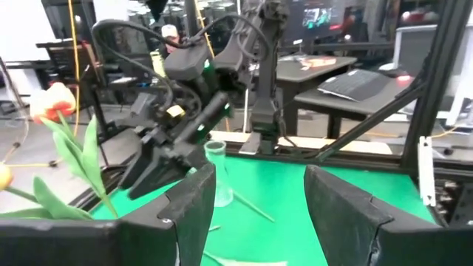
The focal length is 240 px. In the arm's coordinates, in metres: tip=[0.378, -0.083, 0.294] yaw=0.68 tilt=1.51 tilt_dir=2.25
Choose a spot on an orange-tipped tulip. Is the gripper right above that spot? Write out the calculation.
Orange-tipped tulip: at (55, 103)
Spot straight below the gripper: below the image
Offset right in the image ≈ -0.232 m
Offset up in the image ≈ 0.182 m
Image right, in the arm's axes = (cos(yaw), sin(yaw)) = (cos(0.68), sin(0.68)) = (0.778, 0.629)
Image up, in the arm's axes = (-sin(yaw), cos(yaw)) = (-0.629, 0.778)
Move = offset right × image right + offset up × image up = -0.232 × (0.778, 0.629) + 0.182 × (-0.629, 0.778) = (-0.295, -0.004) m
New position = tip + move = (0.378, -0.083) + (-0.295, -0.004) = (0.083, -0.087) m
Distance to move = √((-0.295)² + (-0.004)²) = 0.295 m
Lined up (within 0.02 m)? 0.295 ≥ 0.02, so no
